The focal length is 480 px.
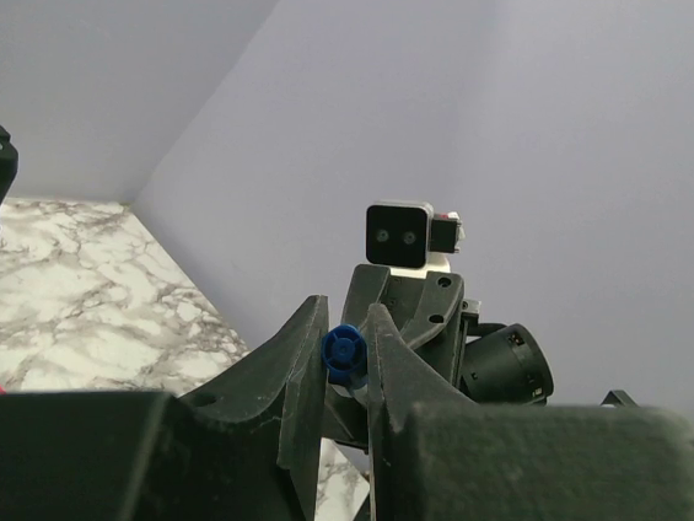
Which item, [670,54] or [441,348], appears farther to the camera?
[670,54]

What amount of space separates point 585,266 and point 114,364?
69.0 centimetres

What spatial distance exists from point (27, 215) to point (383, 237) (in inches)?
26.36

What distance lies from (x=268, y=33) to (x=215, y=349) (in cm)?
57.0

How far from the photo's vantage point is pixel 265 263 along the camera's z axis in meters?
0.906

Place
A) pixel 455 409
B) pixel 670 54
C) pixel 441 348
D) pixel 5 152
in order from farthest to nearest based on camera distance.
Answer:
pixel 670 54, pixel 5 152, pixel 441 348, pixel 455 409

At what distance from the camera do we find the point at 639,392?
2.329ft

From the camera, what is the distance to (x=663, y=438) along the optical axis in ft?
0.102

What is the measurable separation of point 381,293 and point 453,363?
0.180ft

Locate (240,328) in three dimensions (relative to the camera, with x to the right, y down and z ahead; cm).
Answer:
(-20.5, 13.1, 93.4)

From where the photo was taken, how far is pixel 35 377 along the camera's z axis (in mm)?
553

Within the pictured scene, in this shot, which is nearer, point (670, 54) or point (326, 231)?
point (670, 54)

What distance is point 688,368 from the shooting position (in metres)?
0.686

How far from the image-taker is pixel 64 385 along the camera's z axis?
572 millimetres

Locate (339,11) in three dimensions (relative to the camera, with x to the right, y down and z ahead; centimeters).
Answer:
(-1.2, -43.0, 82.4)

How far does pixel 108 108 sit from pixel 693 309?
3.089 ft

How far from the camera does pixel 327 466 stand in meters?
0.788

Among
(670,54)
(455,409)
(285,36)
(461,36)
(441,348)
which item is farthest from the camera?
(285,36)

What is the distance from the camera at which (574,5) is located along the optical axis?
0.699m

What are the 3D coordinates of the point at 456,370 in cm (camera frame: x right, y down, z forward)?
(6.1, 6.1, 26.8)

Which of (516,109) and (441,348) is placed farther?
(516,109)

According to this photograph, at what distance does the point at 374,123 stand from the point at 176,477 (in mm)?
819

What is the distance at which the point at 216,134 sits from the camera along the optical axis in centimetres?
92.2
